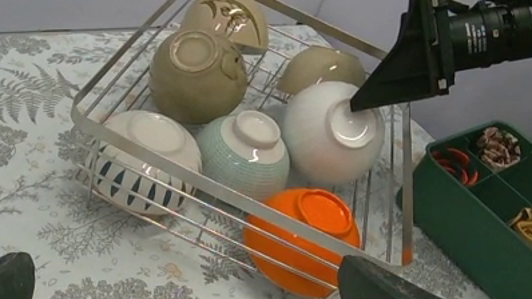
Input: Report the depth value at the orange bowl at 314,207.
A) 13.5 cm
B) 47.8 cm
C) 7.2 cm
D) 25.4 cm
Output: B
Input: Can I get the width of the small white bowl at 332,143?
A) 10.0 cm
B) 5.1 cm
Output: A
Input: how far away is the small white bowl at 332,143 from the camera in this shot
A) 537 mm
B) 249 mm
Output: A
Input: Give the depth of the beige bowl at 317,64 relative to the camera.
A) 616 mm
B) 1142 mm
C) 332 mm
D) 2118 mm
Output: A
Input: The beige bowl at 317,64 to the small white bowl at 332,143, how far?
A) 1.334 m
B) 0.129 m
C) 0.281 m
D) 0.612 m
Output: B
